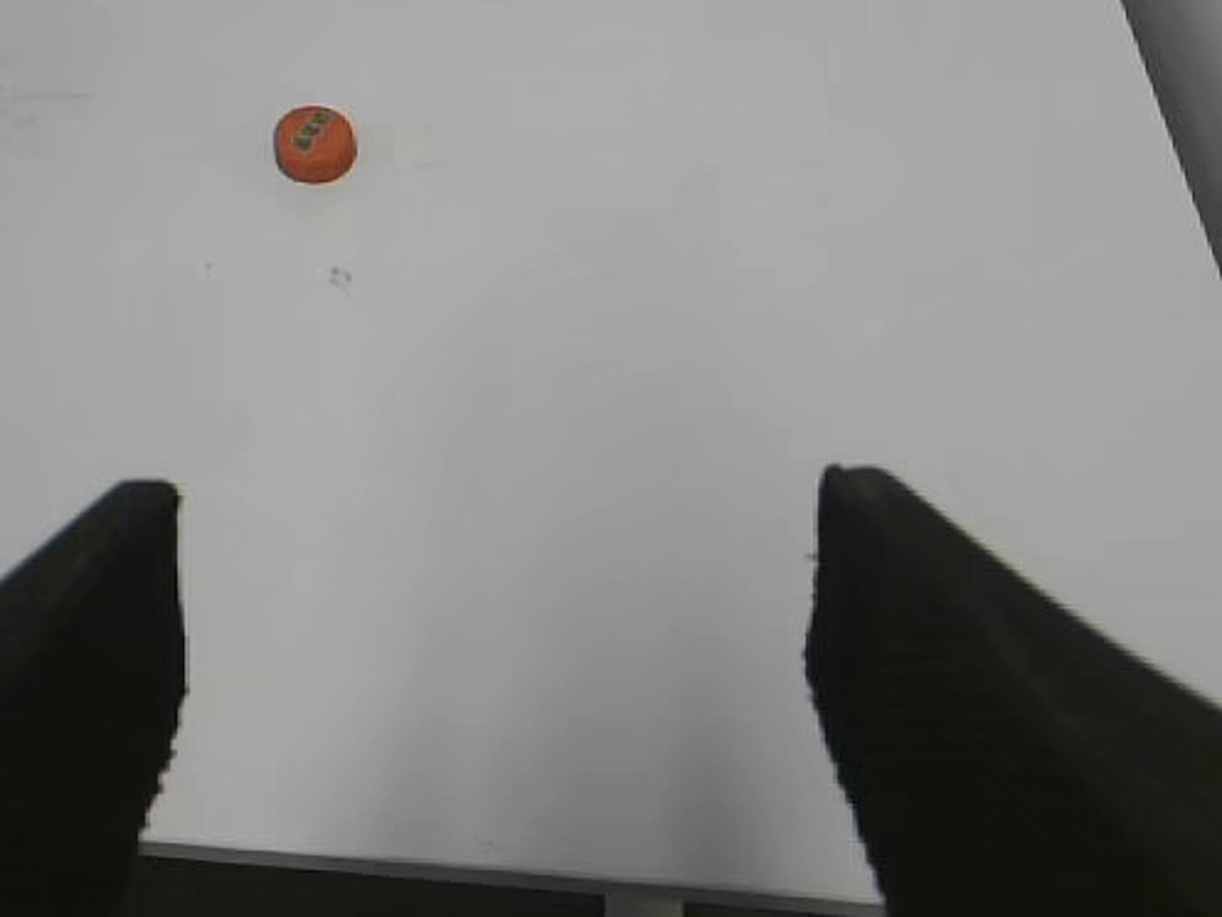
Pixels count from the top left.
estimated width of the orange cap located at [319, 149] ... 0.03 metres.
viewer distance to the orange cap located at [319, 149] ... 0.43 metres.
